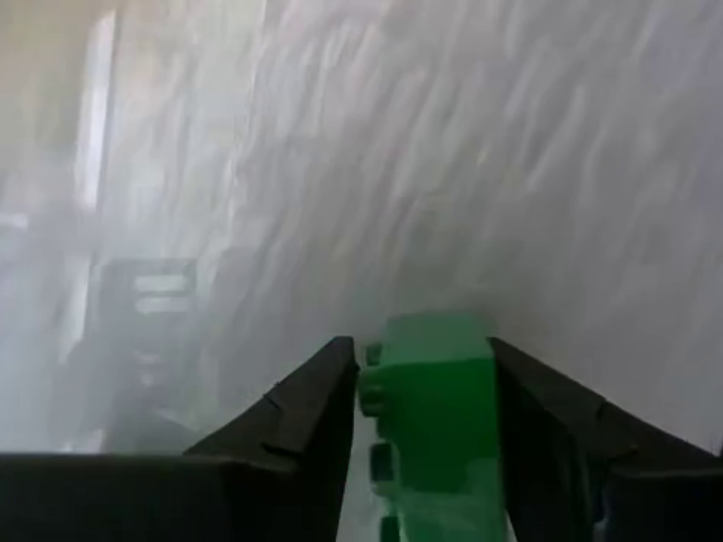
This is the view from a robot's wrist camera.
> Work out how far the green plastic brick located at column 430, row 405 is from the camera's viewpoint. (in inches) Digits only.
3.3
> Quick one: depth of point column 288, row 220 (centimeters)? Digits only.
10.9
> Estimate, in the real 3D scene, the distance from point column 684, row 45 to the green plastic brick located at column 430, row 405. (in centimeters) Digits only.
10.5
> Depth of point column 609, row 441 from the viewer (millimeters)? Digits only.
61
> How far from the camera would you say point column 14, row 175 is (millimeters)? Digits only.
101
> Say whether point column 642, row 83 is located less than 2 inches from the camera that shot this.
no
